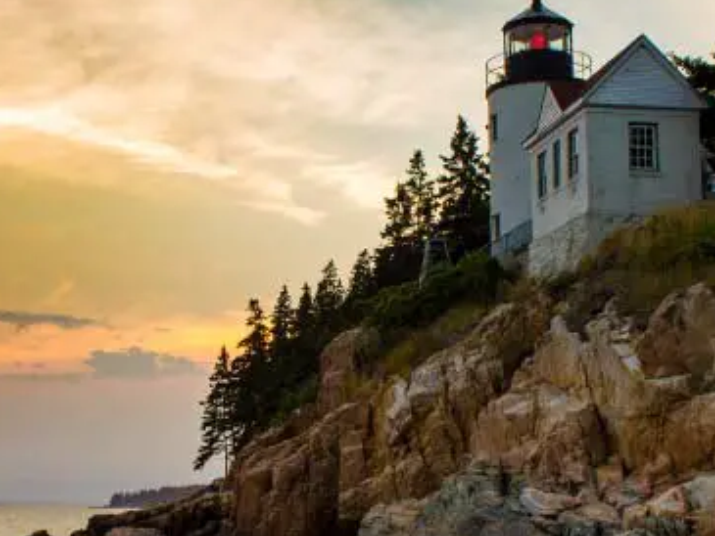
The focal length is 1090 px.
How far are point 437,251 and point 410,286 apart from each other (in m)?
16.4

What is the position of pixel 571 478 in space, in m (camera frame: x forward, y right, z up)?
(24.12, 4.63, -4.60)

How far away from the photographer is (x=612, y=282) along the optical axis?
28.8 meters

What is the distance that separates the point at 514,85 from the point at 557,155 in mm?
6407

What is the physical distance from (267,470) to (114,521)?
51.9 feet

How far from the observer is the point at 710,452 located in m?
21.8

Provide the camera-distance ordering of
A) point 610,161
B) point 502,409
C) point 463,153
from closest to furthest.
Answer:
point 502,409 < point 610,161 < point 463,153

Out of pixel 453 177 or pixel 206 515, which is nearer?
pixel 206 515

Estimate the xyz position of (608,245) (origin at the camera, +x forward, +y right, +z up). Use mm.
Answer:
(30963, 6854, 592)

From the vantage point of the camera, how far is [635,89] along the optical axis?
1325 inches

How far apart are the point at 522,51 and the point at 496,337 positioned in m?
15.4

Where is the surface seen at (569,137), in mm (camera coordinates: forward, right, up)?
(34570, 6431, 3966)

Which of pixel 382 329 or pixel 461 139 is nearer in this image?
pixel 382 329

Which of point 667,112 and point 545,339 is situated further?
point 667,112

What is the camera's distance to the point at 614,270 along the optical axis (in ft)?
96.9

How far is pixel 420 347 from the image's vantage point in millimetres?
33796

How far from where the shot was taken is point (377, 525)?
27003 mm

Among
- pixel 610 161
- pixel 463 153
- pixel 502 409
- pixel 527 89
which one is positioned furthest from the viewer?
pixel 463 153

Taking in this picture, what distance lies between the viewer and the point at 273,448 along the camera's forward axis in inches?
1406

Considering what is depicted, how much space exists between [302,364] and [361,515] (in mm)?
30103

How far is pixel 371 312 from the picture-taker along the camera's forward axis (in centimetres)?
3930

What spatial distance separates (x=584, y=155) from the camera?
108ft

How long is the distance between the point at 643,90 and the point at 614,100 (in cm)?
104
